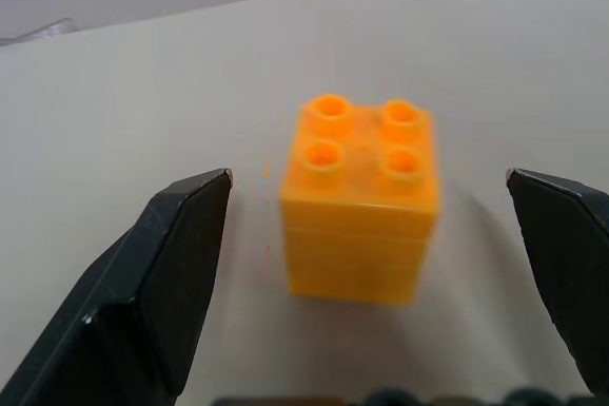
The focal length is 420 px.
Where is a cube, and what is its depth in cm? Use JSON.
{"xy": [360, 198], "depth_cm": 8.2}
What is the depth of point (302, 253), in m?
0.092
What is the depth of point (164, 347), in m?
0.064
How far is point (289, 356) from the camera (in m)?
0.093
